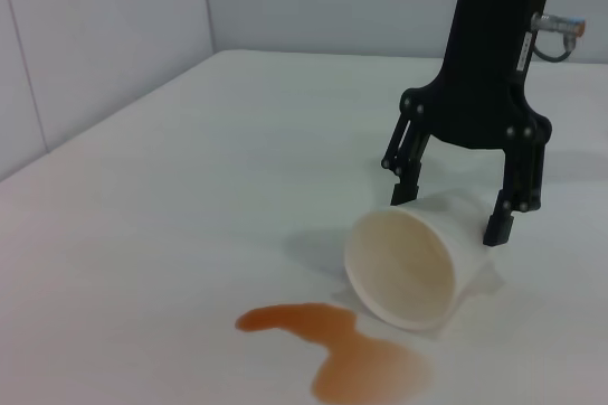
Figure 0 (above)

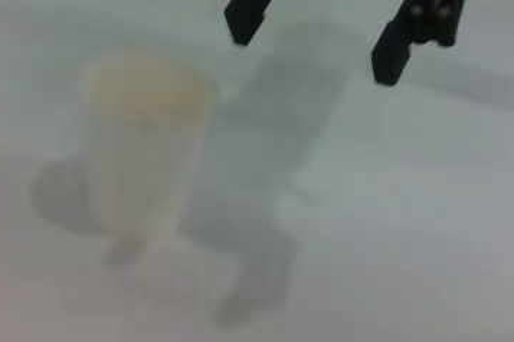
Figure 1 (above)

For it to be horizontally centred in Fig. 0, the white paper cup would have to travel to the left.
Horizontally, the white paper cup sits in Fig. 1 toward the left.
